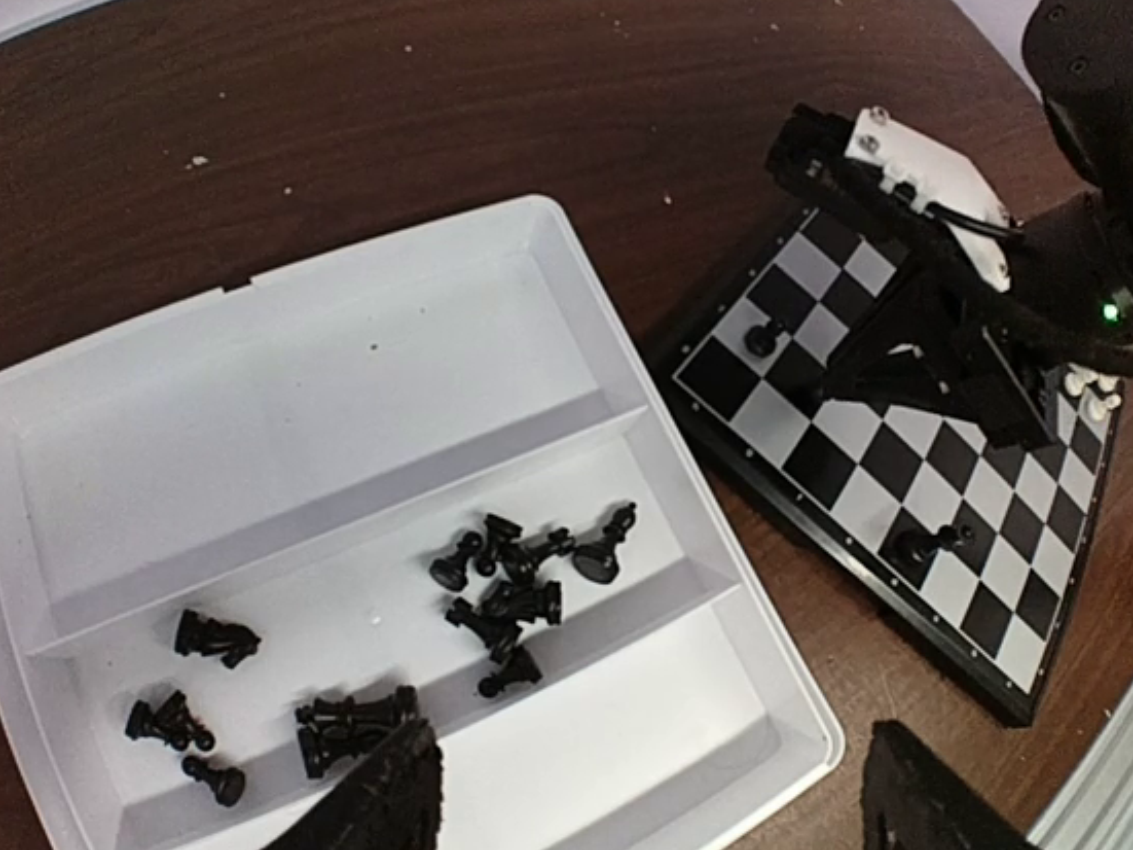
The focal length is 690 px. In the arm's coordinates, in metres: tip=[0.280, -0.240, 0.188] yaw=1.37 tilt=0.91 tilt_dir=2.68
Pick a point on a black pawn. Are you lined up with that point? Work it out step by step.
Black pawn: pixel (521, 669)
Where the gripper would land if it went straight down: (507, 730)
Offset right in the picture ≈ 0.002 m
Offset up in the picture ≈ 0.023 m
Picture right, in the arm's axes = (cos(yaw), sin(yaw)) = (cos(1.37), sin(1.37)) = (0.199, 0.980)
Picture up, in the arm's axes = (-sin(yaw), cos(yaw)) = (-0.980, 0.199)
Move = offset right * picture right + offset up * picture up = 0.002 * (0.199, 0.980) + 0.023 * (-0.980, 0.199) = (-0.022, 0.007) m
Goal = tip + move = (0.280, -0.240) + (-0.022, 0.007) = (0.258, -0.233) m
Distance to move = sqrt((-0.022)^2 + 0.007^2) = 0.023 m
Lined up (within 0.02 m)? 0.023 >= 0.02, so no
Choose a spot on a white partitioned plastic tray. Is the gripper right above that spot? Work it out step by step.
White partitioned plastic tray: pixel (262, 453)
Where the gripper would land if it went straight down: (507, 730)
Offset right in the picture ≈ -0.109 m
Offset up in the picture ≈ 0.096 m
Picture right, in the arm's axes = (cos(yaw), sin(yaw)) = (cos(1.37), sin(1.37)) = (0.199, 0.980)
Picture up, in the arm's axes = (-sin(yaw), cos(yaw)) = (-0.980, 0.199)
Move = offset right * picture right + offset up * picture up = -0.109 * (0.199, 0.980) + 0.096 * (-0.980, 0.199) = (-0.116, -0.088) m
Goal = tip + move = (0.280, -0.240) + (-0.116, -0.088) = (0.164, -0.328) m
Distance to move = sqrt((-0.116)^2 + (-0.088)^2) = 0.146 m
Lined up (within 0.02 m)? 0.146 >= 0.02, so no
